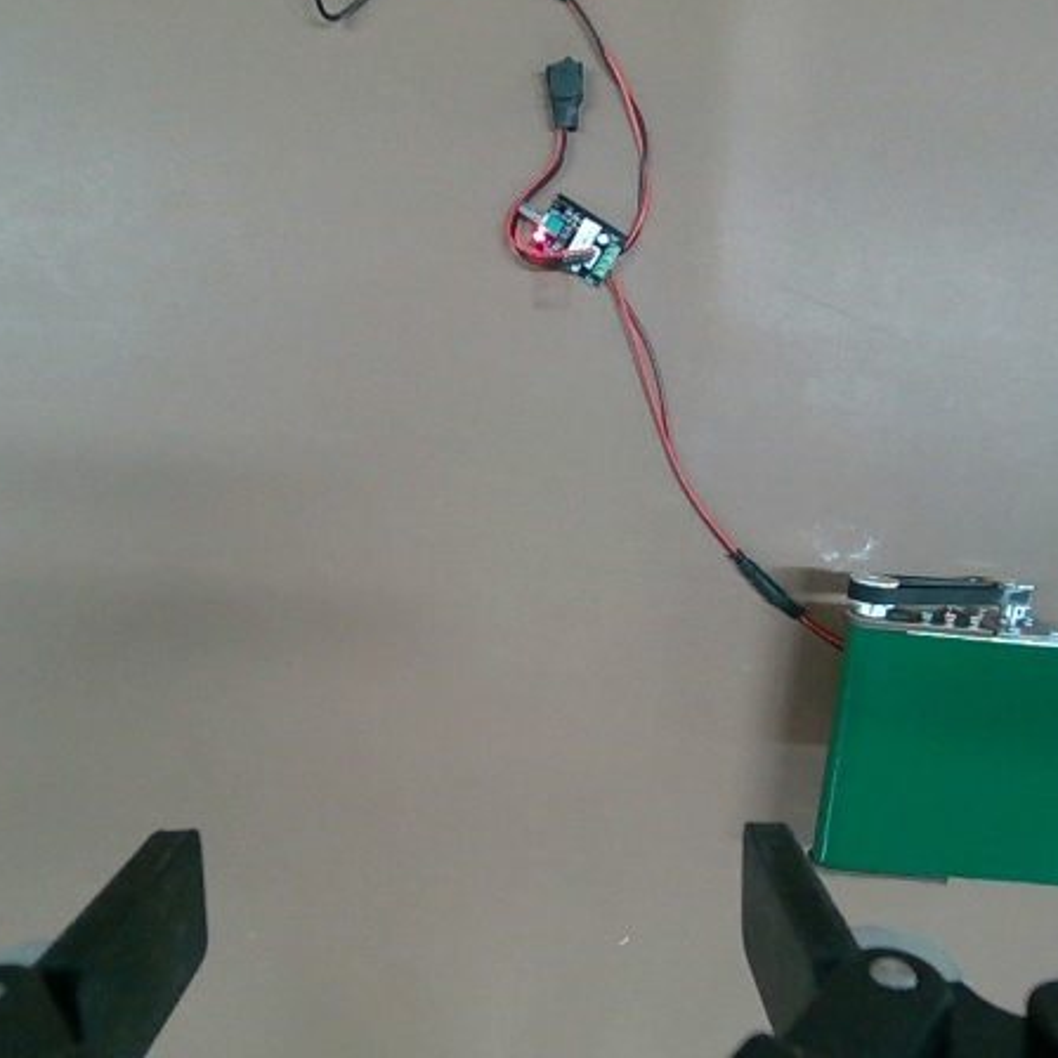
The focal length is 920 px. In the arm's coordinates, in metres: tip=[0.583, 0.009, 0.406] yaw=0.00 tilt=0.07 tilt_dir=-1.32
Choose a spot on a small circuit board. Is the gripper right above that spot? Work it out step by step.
Small circuit board: pixel (567, 230)
Going straight down, the gripper lands at: (507, 495)
Gap right in the picture ≈ 0.040 m
Gap up in the picture ≈ 0.159 m
Picture right, in the arm's axes = (cos(yaw), sin(yaw)) = (cos(0.00), sin(0.00)) = (1.000, 0.000)
Picture up, in the arm's axes = (-sin(yaw), cos(yaw)) = (0.000, 1.000)
Move = gap right × picture right + gap up × picture up = 0.040 × (1.000, 0.000) + 0.159 × (0.000, 1.000) = (0.040, 0.159) m
Goal = tip + move = (0.583, 0.009) + (0.040, 0.159) = (0.623, 0.168) m
Distance to move = √(0.040² + 0.159²) = 0.164 m
Lined up (within 0.02 m)? 0.164 ≥ 0.02, so no
